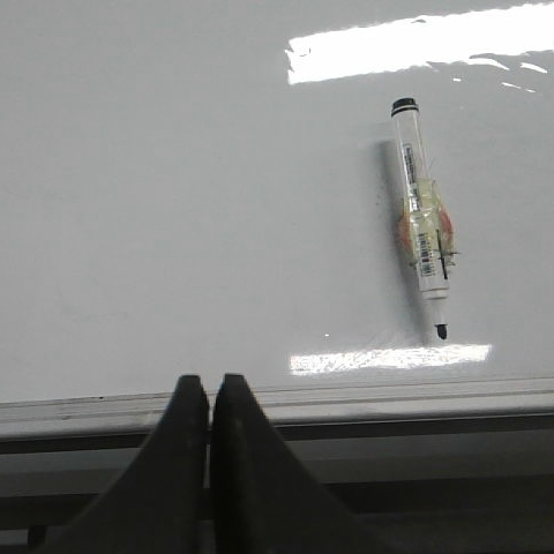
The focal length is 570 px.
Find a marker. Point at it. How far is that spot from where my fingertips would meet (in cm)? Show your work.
Where the fingertips would meet: pixel (208, 415), depth: about 11.6 cm
Marker: pixel (426, 231), depth: about 30.9 cm
Ahead = object depth - fingertip depth = 30.9 - 11.6 = 19.3 cm
Right of the fingertips: about 11.7 cm
Down from the fingertips: about -4.5 cm
Distance = sqrt(ahead^2 + right^2 + down^2) = sqrt(19.3^2 + 11.7^2 + (-4.5)^2) = 23.0 cm
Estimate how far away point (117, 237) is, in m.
0.351
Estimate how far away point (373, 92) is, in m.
0.365
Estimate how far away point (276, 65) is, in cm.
37.8
